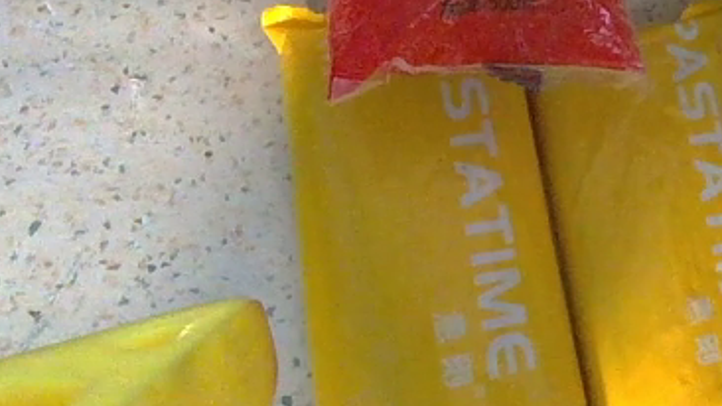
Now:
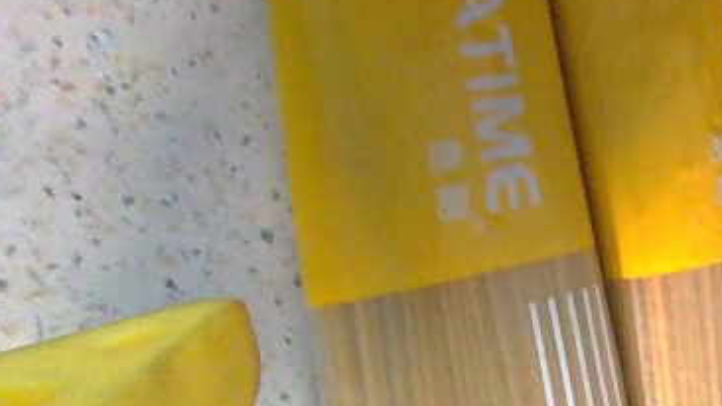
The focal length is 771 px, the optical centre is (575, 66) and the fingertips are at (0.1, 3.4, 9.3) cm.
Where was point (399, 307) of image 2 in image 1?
out of view
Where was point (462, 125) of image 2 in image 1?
[465, 297]
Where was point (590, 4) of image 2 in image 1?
[578, 182]
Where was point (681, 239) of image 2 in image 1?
[664, 398]
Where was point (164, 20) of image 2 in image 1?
[201, 202]
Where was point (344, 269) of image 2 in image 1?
out of view
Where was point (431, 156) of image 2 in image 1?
[436, 327]
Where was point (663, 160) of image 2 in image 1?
[646, 324]
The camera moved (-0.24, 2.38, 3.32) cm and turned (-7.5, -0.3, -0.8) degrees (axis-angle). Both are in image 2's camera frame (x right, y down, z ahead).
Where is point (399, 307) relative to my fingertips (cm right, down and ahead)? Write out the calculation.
Match in image 1: out of view, so can't triangulate
Depth by eye: about 20.5 cm
Right of the camera = (x - centre x) * depth / focal length = (399 - 575) * 20.5 / 771 = -4.7 cm
Down from the camera = (y - centre y) * depth / focal length = (307 - 66) * 20.5 / 771 = 6.4 cm
From the fingertips = (right, down, depth) - fingertips = (-4.7, 6.4, 20.5) - (0.1, 3.4, 9.3) = (-4.8, 3.0, 11.2) cm
Between the fingers? no
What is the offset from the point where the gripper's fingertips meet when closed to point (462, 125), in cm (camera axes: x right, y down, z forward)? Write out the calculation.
Match in image 1: (465, 297)
Lens distortion: small
Without the rotation = (465, 297) rotated by (7.5, 0.3, 0.8) degrees = (470, 189)
Disparity in y = 189 - 125 = 64 px
Pixels from centre = 189 - 66 = 123 px
Depth = (focal length * move down - pixels from centre * move ahead) / disparity = (771 * 2.38 - 123 * 3.32) / 64 = (1834.98 - 408.36) / 64 = 1426.62 / 64 = 22.3 cm
Right of the camera = (x - centre x) * depth / focal length = (462 - 575) * 22.3 / 771 = -3.3 cm
Down from the camera = (y - centre y) * depth / focal length = (125 - 66) * 22.3 / 771 = 1.7 cm
From the fingertips = (right, down, depth) - fingertips = (-3.3, 1.7, 22.3) - (0.1, 3.4, 9.3) = (-3.4, -1.7, 13.0) cm
Between the fingers? no
